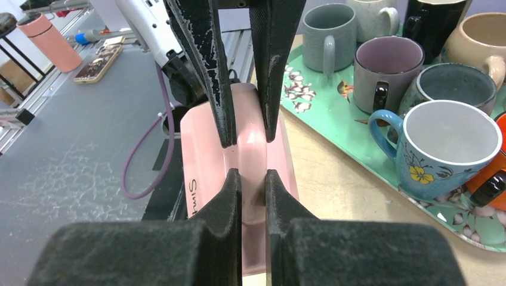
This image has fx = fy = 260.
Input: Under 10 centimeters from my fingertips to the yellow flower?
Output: no
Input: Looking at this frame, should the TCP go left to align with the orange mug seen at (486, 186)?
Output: no
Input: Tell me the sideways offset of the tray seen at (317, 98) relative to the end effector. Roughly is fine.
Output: 11 centimeters right
